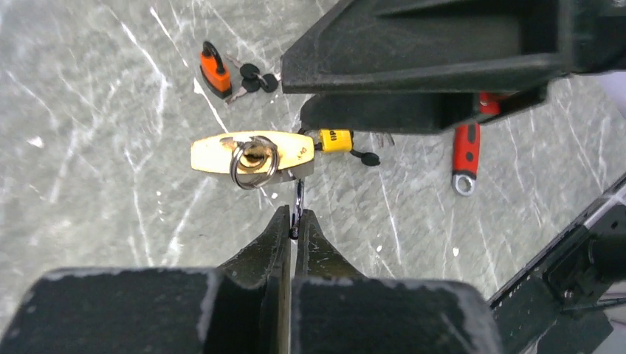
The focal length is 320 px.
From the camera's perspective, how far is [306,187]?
38.8cm

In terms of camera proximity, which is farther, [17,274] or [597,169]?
[597,169]

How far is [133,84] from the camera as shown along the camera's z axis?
0.373 m

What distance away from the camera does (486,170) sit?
45.2cm

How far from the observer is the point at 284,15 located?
44.2 cm

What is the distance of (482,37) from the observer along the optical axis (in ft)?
0.318

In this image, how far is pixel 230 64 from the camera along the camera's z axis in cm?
40.6

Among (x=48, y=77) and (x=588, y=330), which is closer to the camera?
(x=48, y=77)

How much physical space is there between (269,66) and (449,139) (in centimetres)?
26.8

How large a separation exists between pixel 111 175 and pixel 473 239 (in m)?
0.447

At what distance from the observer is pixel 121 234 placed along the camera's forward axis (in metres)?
0.331

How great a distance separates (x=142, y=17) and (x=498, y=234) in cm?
54.6

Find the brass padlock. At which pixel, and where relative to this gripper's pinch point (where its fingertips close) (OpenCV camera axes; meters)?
[251,153], offset (-0.012, -0.025, -0.053)

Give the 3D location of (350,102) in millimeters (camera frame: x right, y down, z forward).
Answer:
(21, -41, 173)

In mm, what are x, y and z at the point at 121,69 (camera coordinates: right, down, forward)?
(-226, -130, 374)

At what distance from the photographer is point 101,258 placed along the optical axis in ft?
1.056

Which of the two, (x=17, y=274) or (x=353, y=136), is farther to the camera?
(x=353, y=136)

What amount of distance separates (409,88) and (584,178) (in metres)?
0.551

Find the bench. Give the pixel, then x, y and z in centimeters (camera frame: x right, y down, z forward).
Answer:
(88, 147), at (-24.4, -3.4, 34.5)
